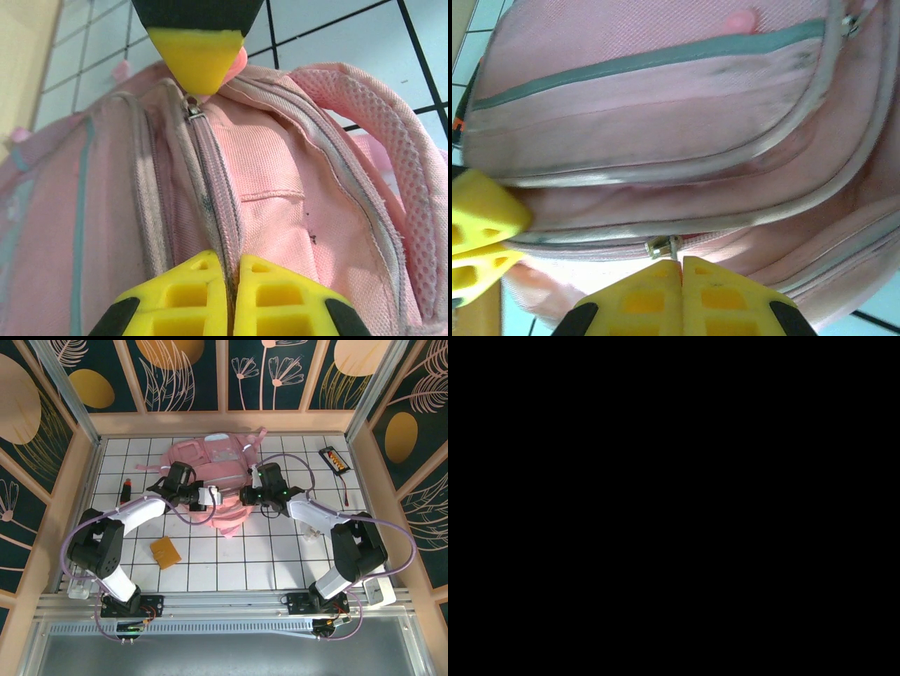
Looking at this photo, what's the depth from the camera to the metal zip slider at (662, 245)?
10.5 cm

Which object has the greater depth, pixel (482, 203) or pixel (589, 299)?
Pixel (482, 203)

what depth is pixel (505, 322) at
29.5 cm

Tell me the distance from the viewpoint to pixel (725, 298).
7.0 cm

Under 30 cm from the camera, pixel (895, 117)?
Yes

